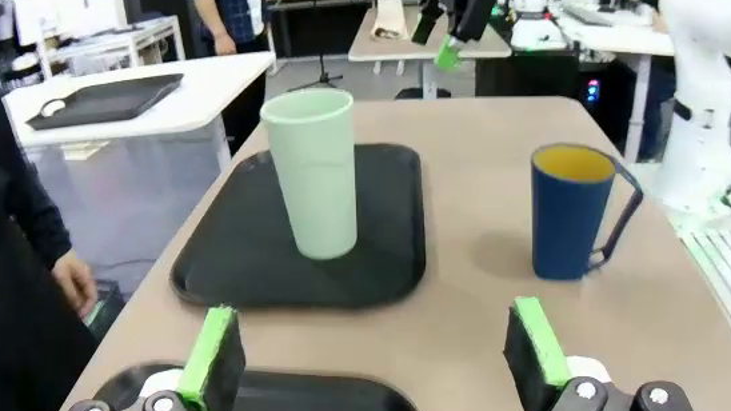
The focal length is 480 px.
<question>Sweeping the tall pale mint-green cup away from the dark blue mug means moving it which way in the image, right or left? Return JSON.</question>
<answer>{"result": "left"}</answer>
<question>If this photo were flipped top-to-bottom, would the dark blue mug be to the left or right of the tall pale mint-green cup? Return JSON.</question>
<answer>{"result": "right"}</answer>
